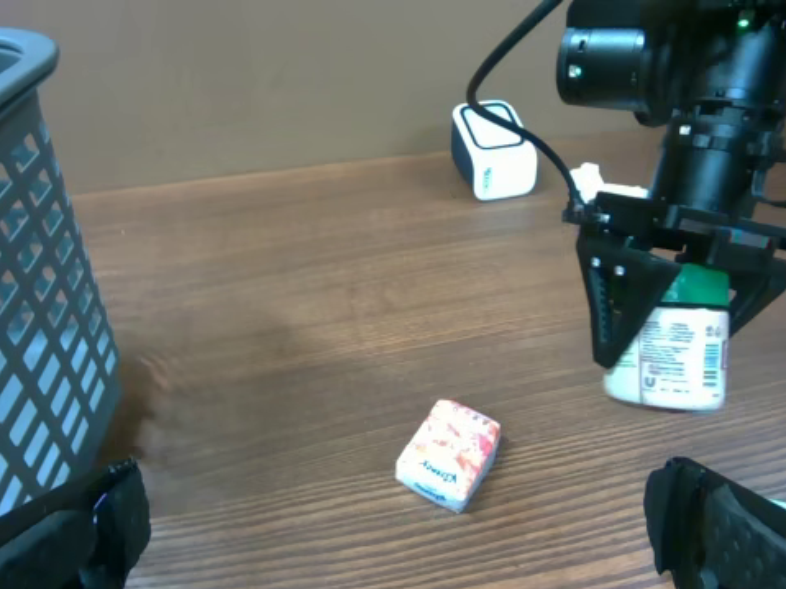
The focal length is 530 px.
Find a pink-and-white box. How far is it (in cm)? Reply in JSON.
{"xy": [445, 460], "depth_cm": 39.6}
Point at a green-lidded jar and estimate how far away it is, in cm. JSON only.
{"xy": [668, 374], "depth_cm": 29.8}
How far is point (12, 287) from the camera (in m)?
0.291
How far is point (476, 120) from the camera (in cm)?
70.8
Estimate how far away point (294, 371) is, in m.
0.489
